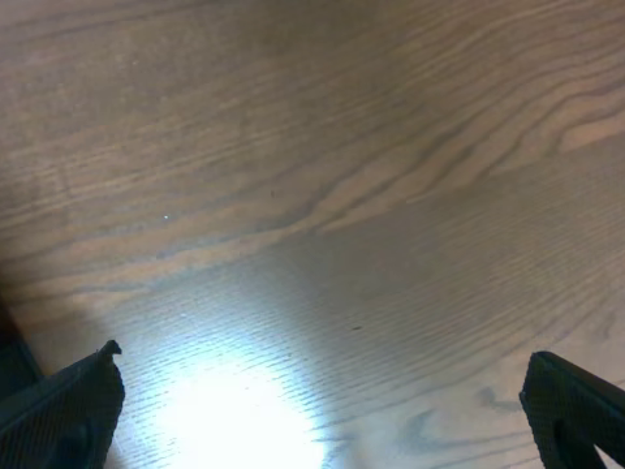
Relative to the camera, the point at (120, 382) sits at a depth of 98 mm.
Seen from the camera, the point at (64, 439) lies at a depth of 80 mm.
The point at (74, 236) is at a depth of 322 mm.
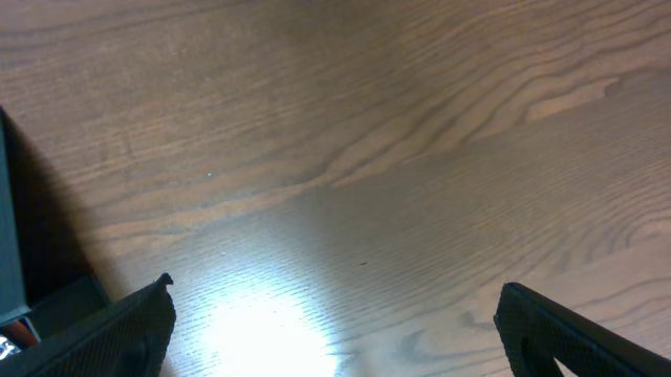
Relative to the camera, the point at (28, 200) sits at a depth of 306 mm.
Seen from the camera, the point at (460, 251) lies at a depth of 371 mm.
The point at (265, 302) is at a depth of 345 mm.
